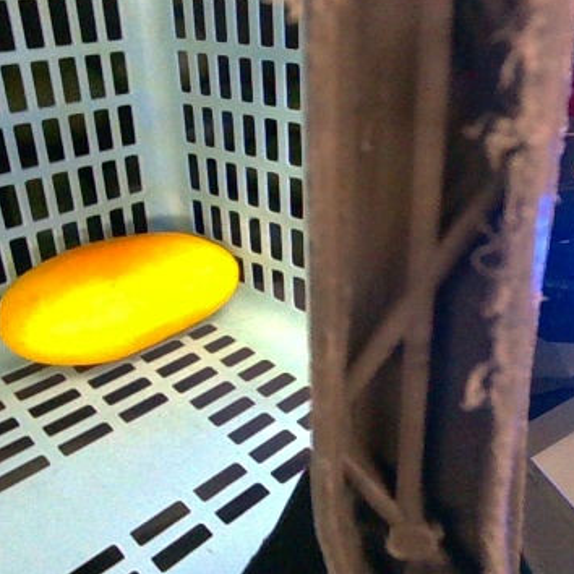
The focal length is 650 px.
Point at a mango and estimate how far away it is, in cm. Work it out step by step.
Location: (106, 299)
Endpoints: (97, 242), (134, 353)
Apparent span = √((134 - 97)² + (353 - 242)²) = 117 px
Physical span ≈ 5.8 cm
Distance from the camera = focal length × physical span / apparent span = 650 × 5.8 / 117 = 32.2 cm
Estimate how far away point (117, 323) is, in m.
0.305
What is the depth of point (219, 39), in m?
0.298
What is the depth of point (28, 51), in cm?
28.7
